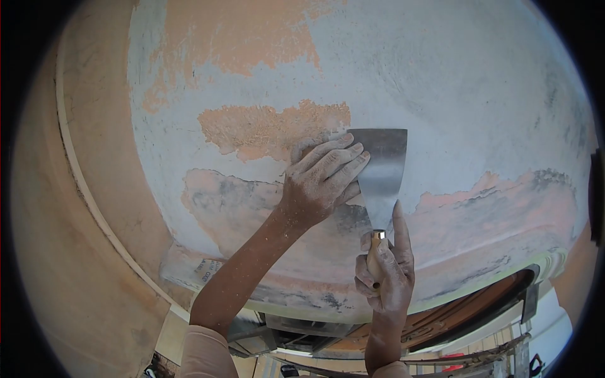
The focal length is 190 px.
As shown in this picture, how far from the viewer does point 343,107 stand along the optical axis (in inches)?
7.94

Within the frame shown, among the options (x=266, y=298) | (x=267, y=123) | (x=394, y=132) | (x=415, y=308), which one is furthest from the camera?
(x=266, y=298)

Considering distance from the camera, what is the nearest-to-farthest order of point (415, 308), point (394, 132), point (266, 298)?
point (394, 132), point (415, 308), point (266, 298)

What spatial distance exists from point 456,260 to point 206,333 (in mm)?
517

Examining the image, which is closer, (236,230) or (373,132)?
(373,132)

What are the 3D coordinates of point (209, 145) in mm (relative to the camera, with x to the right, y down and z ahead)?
(-144, -76, 251)

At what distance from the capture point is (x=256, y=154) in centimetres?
25.4

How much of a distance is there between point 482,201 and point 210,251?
1.998 feet

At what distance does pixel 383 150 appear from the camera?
0.685 feet

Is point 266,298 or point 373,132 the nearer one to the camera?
point 373,132

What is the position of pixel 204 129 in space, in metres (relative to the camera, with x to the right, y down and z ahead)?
(-0.146, -0.097, 0.234)

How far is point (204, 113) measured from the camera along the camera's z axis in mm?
221

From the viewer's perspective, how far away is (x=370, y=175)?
214 millimetres

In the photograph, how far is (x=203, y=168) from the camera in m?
0.280

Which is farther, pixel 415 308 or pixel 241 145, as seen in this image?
pixel 415 308

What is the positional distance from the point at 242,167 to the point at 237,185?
0.125 feet

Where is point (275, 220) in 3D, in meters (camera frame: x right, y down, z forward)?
(-0.043, 0.031, 0.255)

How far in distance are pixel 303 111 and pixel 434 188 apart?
21.8 cm

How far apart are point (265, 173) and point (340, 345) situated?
1948 millimetres

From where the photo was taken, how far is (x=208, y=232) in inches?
15.09

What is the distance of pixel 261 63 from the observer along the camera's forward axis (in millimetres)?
178

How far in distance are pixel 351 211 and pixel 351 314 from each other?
0.257 meters

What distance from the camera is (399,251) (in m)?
0.206
